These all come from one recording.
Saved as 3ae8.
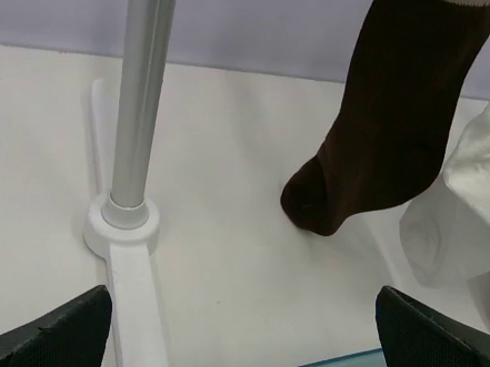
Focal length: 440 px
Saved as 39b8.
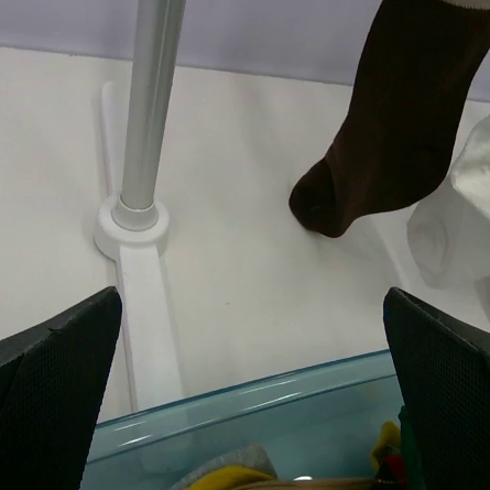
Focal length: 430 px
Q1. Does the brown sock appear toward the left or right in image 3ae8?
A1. right

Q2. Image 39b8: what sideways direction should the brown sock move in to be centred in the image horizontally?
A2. left

